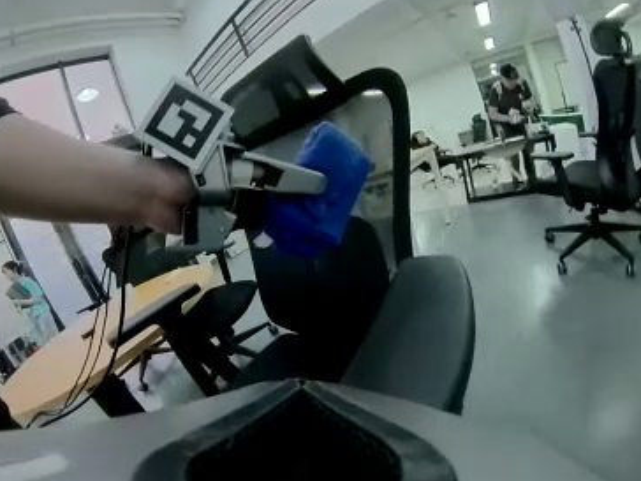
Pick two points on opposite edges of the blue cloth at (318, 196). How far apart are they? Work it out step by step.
True span ~ 14.9 cm
Edges: (285, 250), (353, 141)
Span in the image = sqrt((353 - 285)**2 + (250 - 141)**2) = 128 px
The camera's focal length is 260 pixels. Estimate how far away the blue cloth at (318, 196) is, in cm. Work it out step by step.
Depth = focal length * true span / span in the image = 260 * 14.9 / 128 = 30.3 cm
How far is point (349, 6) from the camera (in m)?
2.33
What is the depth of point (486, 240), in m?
1.80
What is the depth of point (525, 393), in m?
0.71
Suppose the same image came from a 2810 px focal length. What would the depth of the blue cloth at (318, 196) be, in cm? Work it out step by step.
Depth = focal length * true span / span in the image = 2810 * 14.9 / 128 = 327.1 cm
